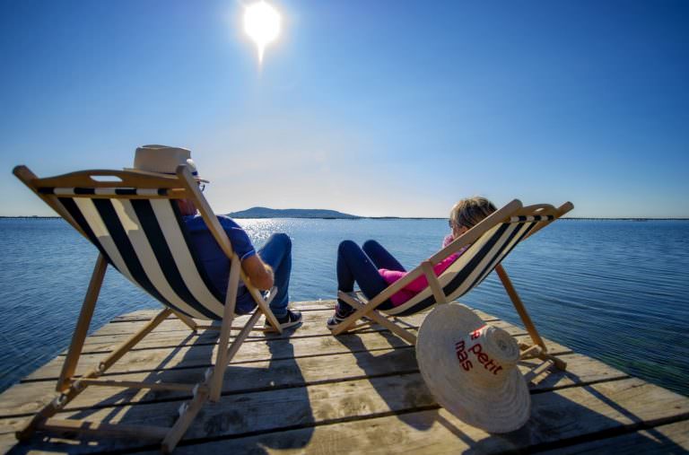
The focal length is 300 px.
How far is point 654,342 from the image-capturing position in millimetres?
5211

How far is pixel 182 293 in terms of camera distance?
6.28 ft

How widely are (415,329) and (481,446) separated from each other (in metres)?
1.69

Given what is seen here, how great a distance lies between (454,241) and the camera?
1.83 m

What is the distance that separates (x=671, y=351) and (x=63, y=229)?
73.0 meters

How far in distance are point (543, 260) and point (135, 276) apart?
16.7 m

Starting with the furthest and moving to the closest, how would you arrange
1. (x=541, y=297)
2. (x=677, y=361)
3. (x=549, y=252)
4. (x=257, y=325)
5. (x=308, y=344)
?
(x=549, y=252) > (x=541, y=297) > (x=677, y=361) > (x=257, y=325) > (x=308, y=344)

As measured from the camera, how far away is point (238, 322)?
3.28m

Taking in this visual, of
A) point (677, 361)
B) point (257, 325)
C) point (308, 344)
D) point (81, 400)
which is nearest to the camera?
point (81, 400)

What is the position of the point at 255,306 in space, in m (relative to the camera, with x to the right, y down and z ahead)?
(-0.75, 0.67, 2.54)

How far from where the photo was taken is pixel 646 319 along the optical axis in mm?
6203

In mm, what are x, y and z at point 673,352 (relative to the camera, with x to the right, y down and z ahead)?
(5293, 2008, 4859)

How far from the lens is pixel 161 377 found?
2105mm

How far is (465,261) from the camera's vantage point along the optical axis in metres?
2.06

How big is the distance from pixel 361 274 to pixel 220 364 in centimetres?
139

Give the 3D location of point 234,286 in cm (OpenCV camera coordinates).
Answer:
(-66, 35, 181)

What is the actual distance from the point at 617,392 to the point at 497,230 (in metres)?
1.30

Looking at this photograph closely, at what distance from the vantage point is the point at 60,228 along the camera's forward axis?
57.8m

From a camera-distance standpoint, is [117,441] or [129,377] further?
[129,377]

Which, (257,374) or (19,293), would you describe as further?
(19,293)

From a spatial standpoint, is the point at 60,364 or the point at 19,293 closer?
the point at 60,364

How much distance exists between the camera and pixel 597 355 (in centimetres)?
477

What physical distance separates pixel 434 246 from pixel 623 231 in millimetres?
50460
